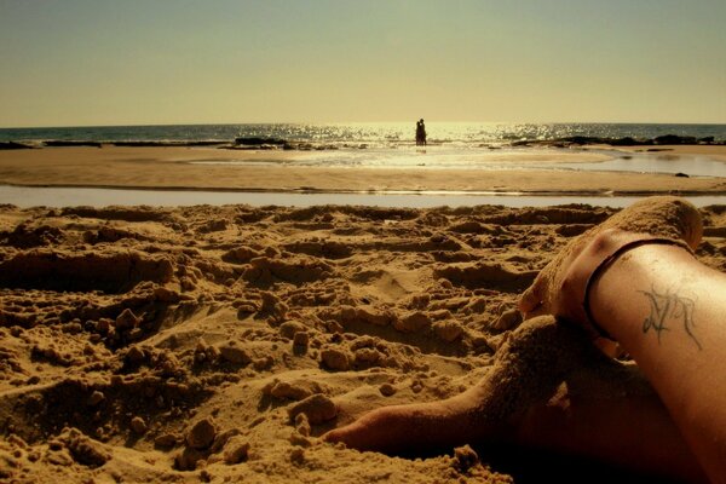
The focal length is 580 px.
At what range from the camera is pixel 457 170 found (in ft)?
35.3

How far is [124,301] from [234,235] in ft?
5.50

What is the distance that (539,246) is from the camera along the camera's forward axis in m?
4.21

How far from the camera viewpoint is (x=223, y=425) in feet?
6.13

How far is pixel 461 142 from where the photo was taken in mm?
29484

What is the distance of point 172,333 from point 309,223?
2610 millimetres

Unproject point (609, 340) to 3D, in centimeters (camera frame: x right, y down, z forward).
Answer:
(76, 30, 178)

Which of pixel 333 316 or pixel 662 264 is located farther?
pixel 333 316

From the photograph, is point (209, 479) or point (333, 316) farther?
point (333, 316)

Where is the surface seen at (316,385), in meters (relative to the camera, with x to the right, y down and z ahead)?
(-0.17, 0.51, 2.05)

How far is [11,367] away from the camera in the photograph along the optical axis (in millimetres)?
2137

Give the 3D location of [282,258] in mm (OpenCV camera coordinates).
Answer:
(-496, 101, 3555)

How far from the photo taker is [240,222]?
511 cm

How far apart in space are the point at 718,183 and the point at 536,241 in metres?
5.24

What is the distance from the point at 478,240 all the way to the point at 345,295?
173 centimetres

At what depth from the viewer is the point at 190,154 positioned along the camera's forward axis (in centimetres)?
1734

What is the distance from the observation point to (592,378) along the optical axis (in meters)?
1.60

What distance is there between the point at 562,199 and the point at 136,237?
505 centimetres

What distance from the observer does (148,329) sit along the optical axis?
2570 mm

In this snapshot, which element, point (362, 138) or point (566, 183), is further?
point (362, 138)

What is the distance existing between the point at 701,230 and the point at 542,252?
2.03 m

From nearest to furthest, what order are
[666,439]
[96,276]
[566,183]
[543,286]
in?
[666,439], [543,286], [96,276], [566,183]

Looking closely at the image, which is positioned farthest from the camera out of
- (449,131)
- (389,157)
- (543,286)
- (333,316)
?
(449,131)
